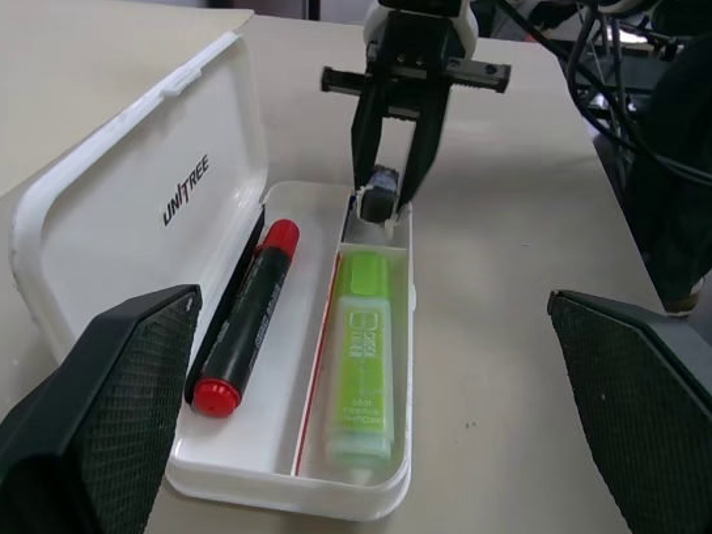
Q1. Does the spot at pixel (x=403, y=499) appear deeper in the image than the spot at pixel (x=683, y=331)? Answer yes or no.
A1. Yes

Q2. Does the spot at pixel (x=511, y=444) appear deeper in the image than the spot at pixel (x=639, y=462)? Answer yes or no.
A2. Yes

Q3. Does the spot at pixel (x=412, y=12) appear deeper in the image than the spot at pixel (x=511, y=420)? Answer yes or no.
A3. Yes

